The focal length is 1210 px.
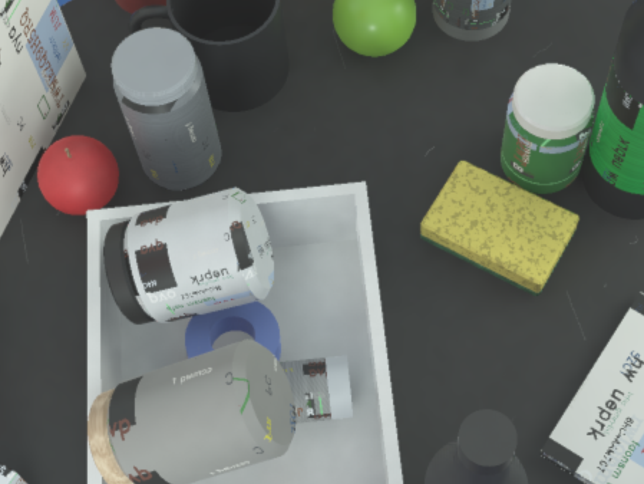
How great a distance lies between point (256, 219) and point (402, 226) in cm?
15.0

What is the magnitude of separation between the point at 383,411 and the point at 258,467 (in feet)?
0.377

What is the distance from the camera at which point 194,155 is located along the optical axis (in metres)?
0.910

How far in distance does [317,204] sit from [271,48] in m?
0.145

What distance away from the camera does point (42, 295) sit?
919 millimetres

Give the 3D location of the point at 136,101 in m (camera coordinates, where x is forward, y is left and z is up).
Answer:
(0.842, 0.129, 0.098)

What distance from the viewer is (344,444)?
851 millimetres

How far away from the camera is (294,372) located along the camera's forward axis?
2.729ft

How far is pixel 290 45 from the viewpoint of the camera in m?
1.011

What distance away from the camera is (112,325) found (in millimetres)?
868

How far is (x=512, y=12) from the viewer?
3.330ft

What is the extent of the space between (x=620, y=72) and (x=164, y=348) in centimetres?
37.9

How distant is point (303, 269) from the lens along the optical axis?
914 millimetres

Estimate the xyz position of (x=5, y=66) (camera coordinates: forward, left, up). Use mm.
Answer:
(871, 228, 126)

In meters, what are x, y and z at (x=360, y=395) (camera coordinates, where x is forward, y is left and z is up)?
(0.867, -0.028, -0.110)

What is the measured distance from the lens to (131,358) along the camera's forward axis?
0.889m
